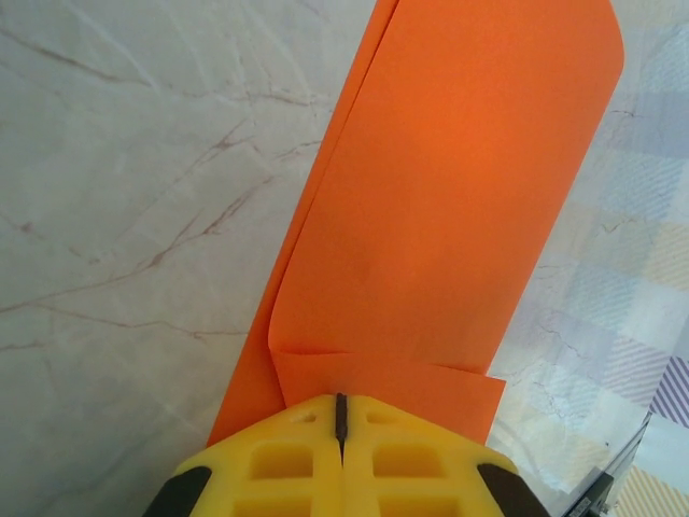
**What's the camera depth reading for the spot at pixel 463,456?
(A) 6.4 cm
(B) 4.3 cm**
A

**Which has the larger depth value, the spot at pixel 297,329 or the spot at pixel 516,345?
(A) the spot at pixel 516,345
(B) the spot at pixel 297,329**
A

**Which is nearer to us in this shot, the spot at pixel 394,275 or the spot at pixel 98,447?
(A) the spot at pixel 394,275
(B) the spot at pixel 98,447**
B

